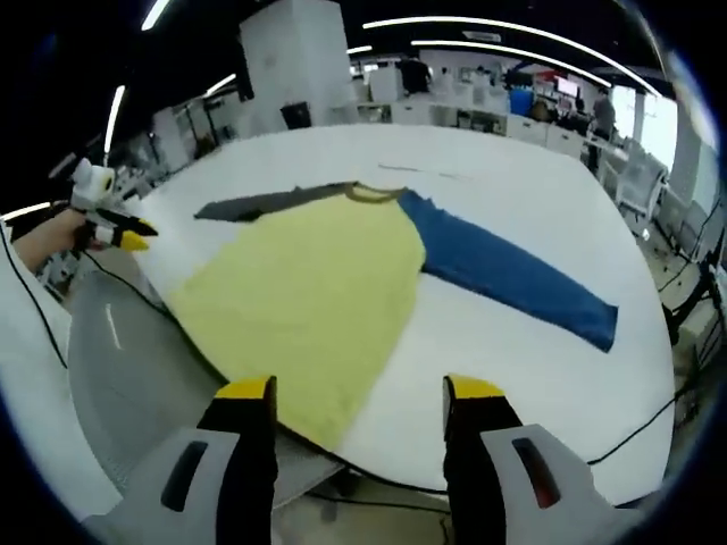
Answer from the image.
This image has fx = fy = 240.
> The spot at pixel column 328, row 395 vs the spot at pixel column 344, row 316: is the first one farther from the camera? (Y/N)
N.
> Is the spot at pixel column 298, row 274 nearer the camera than the spot at pixel column 190, row 101, or is it the reverse?
The spot at pixel column 298, row 274.
> Which is nearer to us in this shot, the spot at pixel column 504, row 271 or the spot at pixel column 404, row 221?
The spot at pixel column 504, row 271.
> Estimate how far from the lens the spot at pixel column 183, row 319 is. [millimetres]
Roughly 296 mm.
